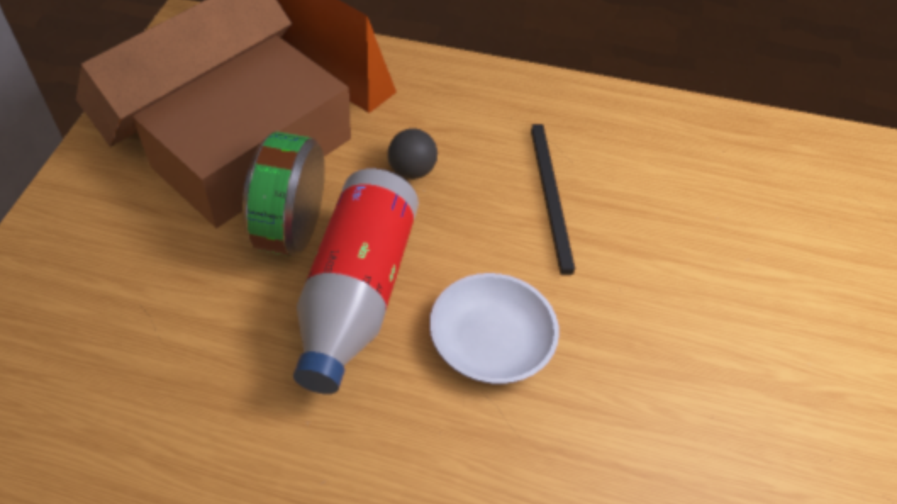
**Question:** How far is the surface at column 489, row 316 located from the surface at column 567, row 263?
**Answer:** 2.9 inches

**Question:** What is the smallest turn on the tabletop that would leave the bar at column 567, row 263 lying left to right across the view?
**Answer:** 85°

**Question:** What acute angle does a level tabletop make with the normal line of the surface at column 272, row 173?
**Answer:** 67°

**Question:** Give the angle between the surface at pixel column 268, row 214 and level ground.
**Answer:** 61°

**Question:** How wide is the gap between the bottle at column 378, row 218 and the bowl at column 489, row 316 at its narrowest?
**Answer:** 1.2 inches

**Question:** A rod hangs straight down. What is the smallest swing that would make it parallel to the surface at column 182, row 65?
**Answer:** 53°

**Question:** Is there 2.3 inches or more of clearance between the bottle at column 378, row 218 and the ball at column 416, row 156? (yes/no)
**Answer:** No

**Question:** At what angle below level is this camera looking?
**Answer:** 53°

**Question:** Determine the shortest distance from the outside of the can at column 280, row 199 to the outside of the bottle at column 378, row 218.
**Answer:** 0.6 inches

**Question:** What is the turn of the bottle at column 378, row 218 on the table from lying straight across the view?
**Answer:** 78°

